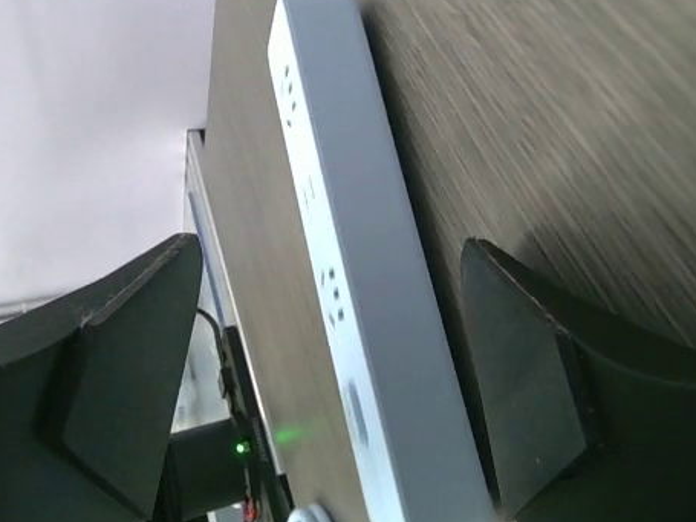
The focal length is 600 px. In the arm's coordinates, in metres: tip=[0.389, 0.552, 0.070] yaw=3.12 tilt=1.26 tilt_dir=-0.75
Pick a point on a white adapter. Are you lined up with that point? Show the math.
White adapter: pixel (424, 489)
Going straight down, the gripper lands at: (461, 229)
Error right in the image ≈ 0.012 m (measured parallel to the ground, though from here the point appears left of the landing spot)
Error up in the image ≈ -0.067 m
Image right, in the arm's axes = (cos(yaw), sin(yaw)) = (cos(3.12), sin(3.12)) = (-1.000, 0.022)
Image up, in the arm's axes = (-sin(yaw), cos(yaw)) = (-0.022, -1.000)
Move = error right · image right + error up · image up = 0.012 · (-1.000, 0.022) + (-0.067) · (-0.022, -1.000) = (-0.011, 0.067) m
Target = tip + move = (0.389, 0.552) + (-0.011, 0.067) = (0.378, 0.619) m
Length of the move = √((-0.011)² + 0.067²) = 0.068 m
Lined up (within 0.02 m)? 0.068 ≥ 0.02, so no
